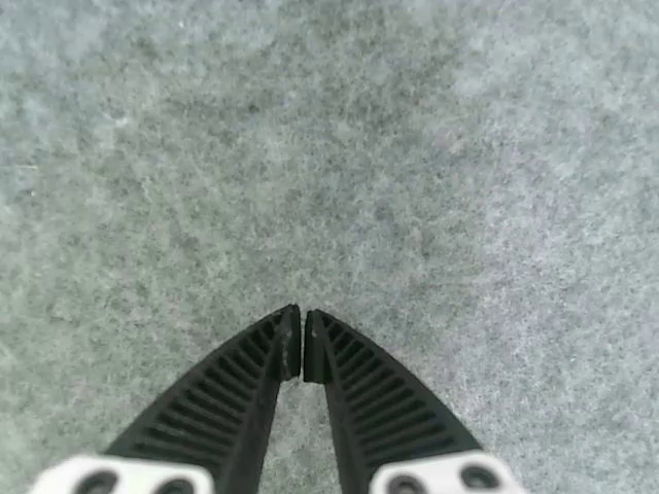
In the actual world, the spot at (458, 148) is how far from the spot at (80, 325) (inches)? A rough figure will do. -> ~5 in
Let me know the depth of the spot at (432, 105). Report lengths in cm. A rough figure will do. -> About 13 cm from the camera.
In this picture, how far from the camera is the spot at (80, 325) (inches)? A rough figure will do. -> 5 in or so.
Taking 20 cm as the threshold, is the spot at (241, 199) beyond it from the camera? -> No.
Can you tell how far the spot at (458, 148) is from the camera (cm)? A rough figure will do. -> Estimated at 13 cm.
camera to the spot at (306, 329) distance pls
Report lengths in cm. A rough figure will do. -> Roughly 12 cm from the viewpoint.
